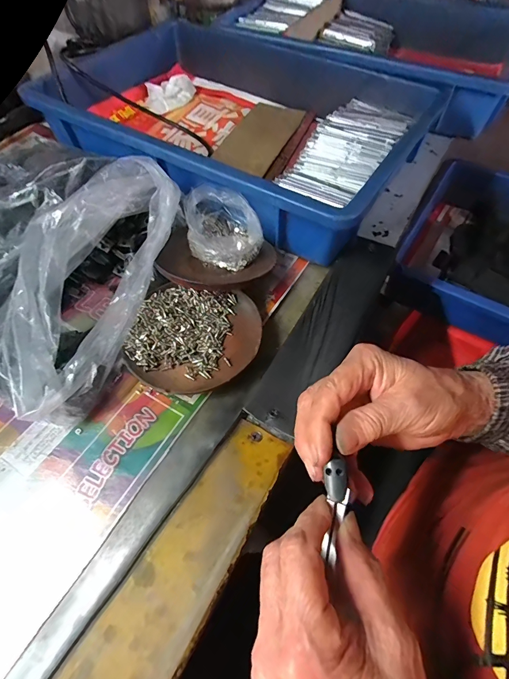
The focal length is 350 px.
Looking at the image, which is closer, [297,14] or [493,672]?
[493,672]

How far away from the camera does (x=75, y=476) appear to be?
9.71 inches

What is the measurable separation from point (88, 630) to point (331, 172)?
0.45 m

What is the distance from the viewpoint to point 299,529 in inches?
6.89

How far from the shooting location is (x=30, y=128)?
0.49 m

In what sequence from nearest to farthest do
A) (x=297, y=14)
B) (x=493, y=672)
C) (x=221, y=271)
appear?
(x=493, y=672) → (x=221, y=271) → (x=297, y=14)

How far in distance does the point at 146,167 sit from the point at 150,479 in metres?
0.28

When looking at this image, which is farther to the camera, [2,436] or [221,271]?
[221,271]

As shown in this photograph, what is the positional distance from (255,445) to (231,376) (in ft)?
0.18

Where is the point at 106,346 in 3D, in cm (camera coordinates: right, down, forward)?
(-11.5, 0.6, 26.9)

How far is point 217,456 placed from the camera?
253 mm

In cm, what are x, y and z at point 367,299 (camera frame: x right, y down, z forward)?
(11.2, -4.0, 34.7)

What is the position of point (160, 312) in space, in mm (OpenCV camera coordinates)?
(-81, -23, 301)

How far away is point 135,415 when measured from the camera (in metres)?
0.27

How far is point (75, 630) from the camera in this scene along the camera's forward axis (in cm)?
19.8

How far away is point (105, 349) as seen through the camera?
26.9 centimetres

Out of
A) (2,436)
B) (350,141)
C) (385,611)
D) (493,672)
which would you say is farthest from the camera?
(350,141)

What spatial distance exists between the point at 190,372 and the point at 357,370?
0.431 ft

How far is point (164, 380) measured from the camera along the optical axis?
0.897 ft

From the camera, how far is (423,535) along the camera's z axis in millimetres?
283

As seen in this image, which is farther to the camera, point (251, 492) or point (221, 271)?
point (221, 271)

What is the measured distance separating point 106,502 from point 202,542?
0.231ft

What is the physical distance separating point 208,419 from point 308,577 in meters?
0.13
